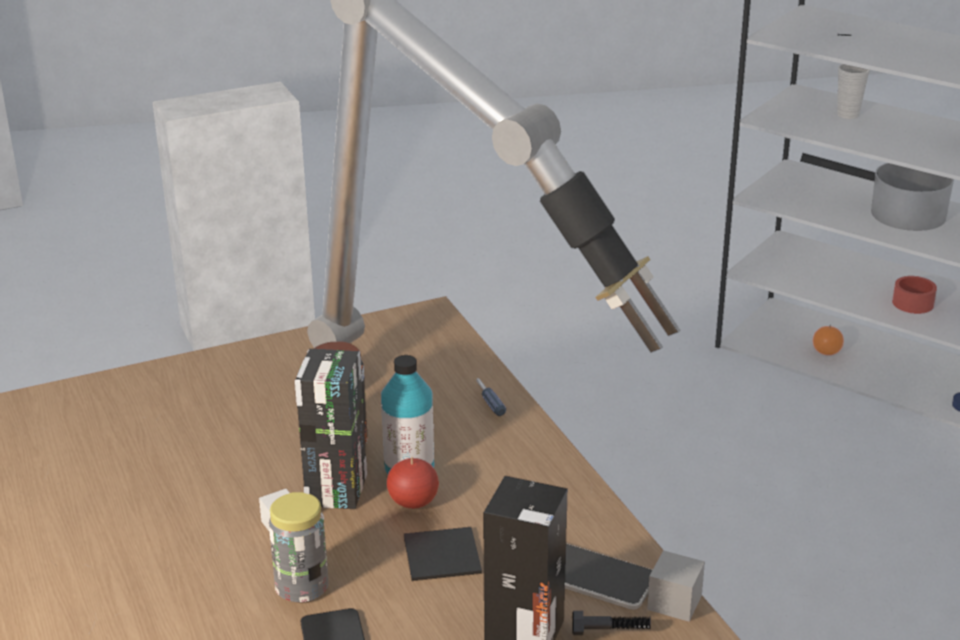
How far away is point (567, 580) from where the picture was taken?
1.767m

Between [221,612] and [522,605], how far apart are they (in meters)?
0.367

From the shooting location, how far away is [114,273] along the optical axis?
3953mm

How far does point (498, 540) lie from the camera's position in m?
1.596

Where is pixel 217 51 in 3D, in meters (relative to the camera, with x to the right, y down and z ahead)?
(-0.851, -0.870, 4.780)

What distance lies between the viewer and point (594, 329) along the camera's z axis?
3679 millimetres

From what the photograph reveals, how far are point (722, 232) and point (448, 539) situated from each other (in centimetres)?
246.2

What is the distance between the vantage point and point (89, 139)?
474.2 cm

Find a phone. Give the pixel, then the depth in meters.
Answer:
(606, 577), 1.771 meters

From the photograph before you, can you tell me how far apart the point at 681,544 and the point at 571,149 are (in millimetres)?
1967

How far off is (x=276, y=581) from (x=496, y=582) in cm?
28.5

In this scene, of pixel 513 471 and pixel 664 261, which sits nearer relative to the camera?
pixel 513 471

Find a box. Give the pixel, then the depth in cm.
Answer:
(524, 560), 159.7 cm

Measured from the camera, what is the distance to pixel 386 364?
2.210 meters

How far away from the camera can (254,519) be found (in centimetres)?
188.7

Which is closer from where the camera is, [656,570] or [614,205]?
[656,570]

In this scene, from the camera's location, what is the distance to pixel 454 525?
1.873 meters

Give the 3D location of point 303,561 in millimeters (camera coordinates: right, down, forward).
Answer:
(-205, 280, 1711)

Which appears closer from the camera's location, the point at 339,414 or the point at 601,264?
the point at 601,264
